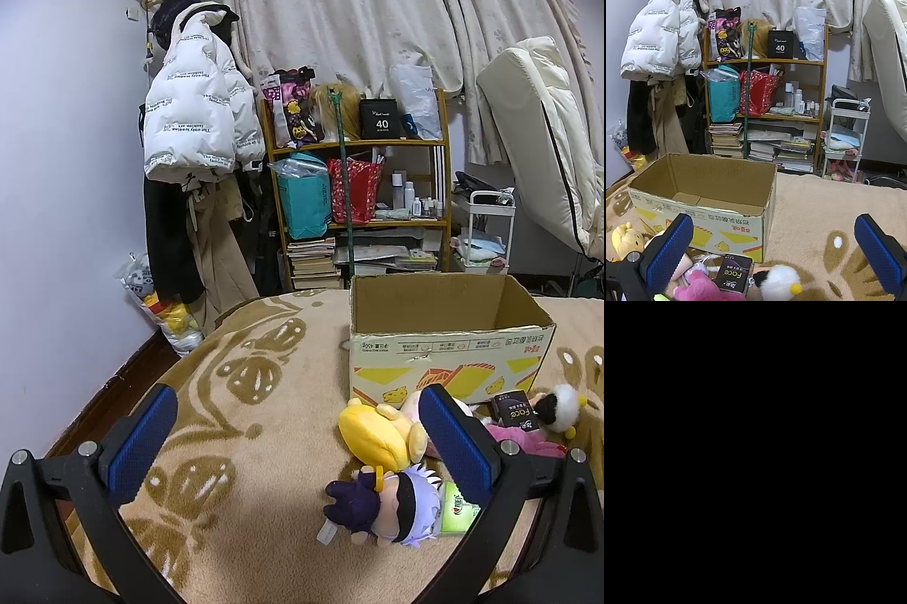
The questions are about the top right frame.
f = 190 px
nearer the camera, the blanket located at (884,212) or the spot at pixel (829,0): the blanket located at (884,212)
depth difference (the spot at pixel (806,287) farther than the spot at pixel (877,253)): 16.4 cm
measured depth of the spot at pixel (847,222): 34.9 cm
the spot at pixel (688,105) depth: 120.5 cm
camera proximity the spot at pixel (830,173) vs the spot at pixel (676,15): the spot at pixel (676,15)
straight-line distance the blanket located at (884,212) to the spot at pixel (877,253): 39.4 cm
